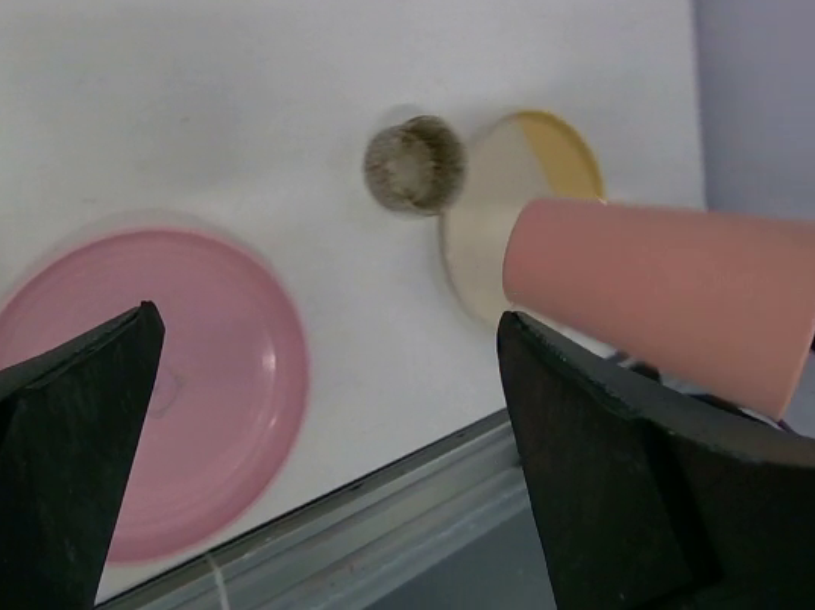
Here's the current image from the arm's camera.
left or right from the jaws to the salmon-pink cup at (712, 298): right
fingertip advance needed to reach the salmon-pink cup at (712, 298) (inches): 2.2
